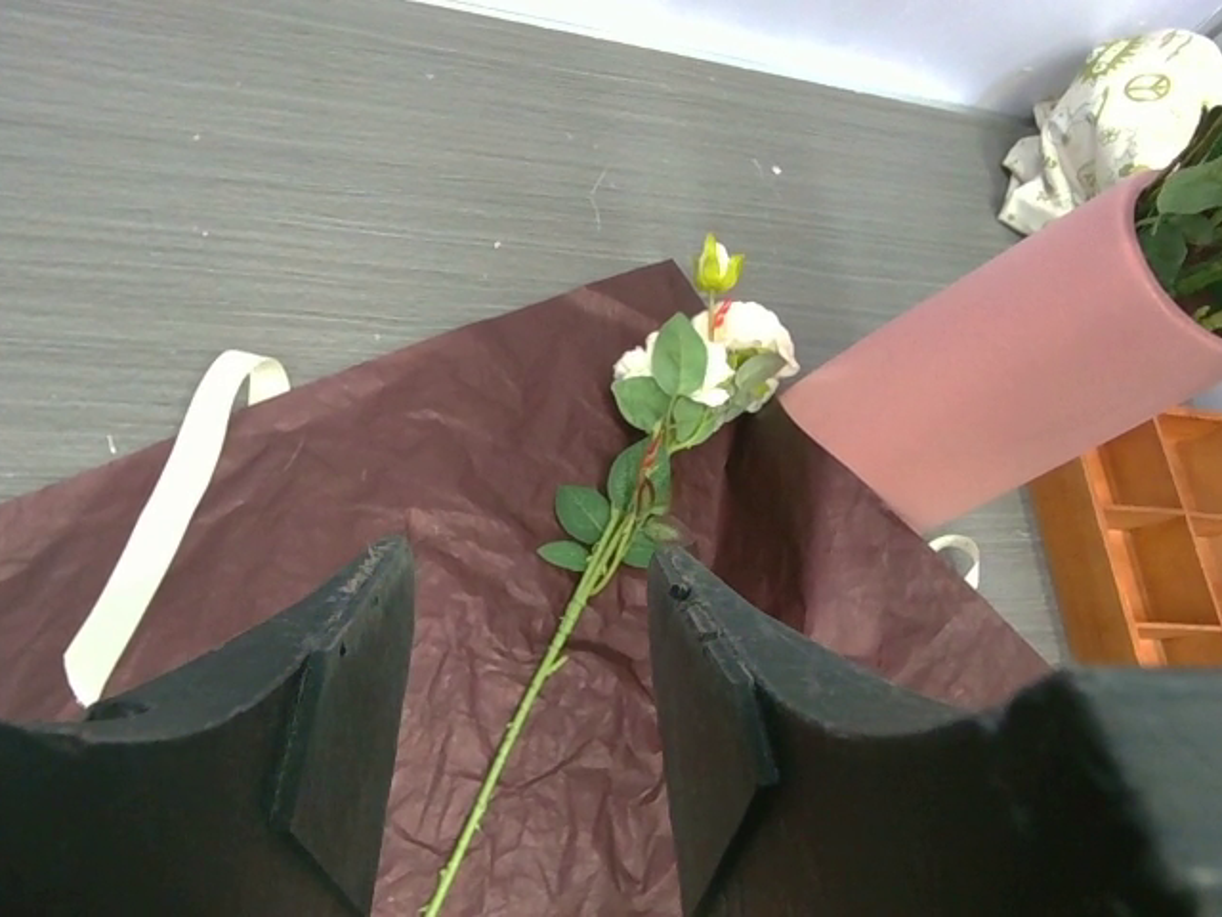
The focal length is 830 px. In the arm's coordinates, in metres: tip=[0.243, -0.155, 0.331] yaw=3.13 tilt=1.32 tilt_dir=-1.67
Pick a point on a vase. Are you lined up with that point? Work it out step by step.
Vase: at (1049, 352)
Where the gripper would land if lowered straight down: (338, 740)
Offset right in the image ≈ 0.253 m
Offset up in the image ≈ 0.141 m
Image right, in the arm's axes = (cos(yaw), sin(yaw)) = (cos(3.13), sin(3.13)) = (-1.000, 0.012)
Image up, in the arm's axes = (-sin(yaw), cos(yaw)) = (-0.012, -1.000)
Move = offset right · image right + offset up · image up = 0.253 · (-1.000, 0.012) + 0.141 · (-0.012, -1.000) = (-0.255, -0.138) m
Target = tip + move = (0.243, -0.155) + (-0.255, -0.138) = (-0.012, -0.293) m
Length of the move = √((-0.255)² + (-0.138)²) = 0.290 m
Lined up (within 0.02 m)? 0.290 ≥ 0.02, so no
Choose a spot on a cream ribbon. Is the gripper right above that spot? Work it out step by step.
Cream ribbon: at (239, 367)
Where the gripper would land if lowered straight down: (338, 740)
Offset right in the image ≈ -0.076 m
Offset up in the image ≈ 0.189 m
Image right, in the arm's axes = (cos(yaw), sin(yaw)) = (cos(3.13), sin(3.13)) = (-1.000, 0.012)
Image up, in the arm's axes = (-sin(yaw), cos(yaw)) = (-0.012, -1.000)
Move = offset right · image right + offset up · image up = -0.076 · (-1.000, 0.012) + 0.189 · (-0.012, -1.000) = (0.074, -0.190) m
Target = tip + move = (0.243, -0.155) + (0.074, -0.190) = (0.317, -0.345) m
Length of the move = √(0.074² + (-0.190)²) = 0.204 m
Lined up (within 0.02 m)? 0.204 ≥ 0.02, so no
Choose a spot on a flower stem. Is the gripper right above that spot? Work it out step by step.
Flower stem: at (610, 549)
Where the gripper would land if lowered straight down: (338, 740)
Offset right in the image ≈ 0.142 m
Offset up in the image ≈ 0.110 m
Image right, in the arm's axes = (cos(yaw), sin(yaw)) = (cos(3.13), sin(3.13)) = (-1.000, 0.012)
Image up, in the arm's axes = (-sin(yaw), cos(yaw)) = (-0.012, -1.000)
Move = offset right · image right + offset up · image up = 0.142 · (-1.000, 0.012) + 0.110 · (-0.012, -1.000) = (-0.143, -0.108) m
Target = tip + move = (0.243, -0.155) + (-0.143, -0.108) = (0.100, -0.263) m
Length of the move = √((-0.143)² + (-0.108)²) = 0.179 m
Lined up (within 0.02 m)? 0.179 ≥ 0.02, so no
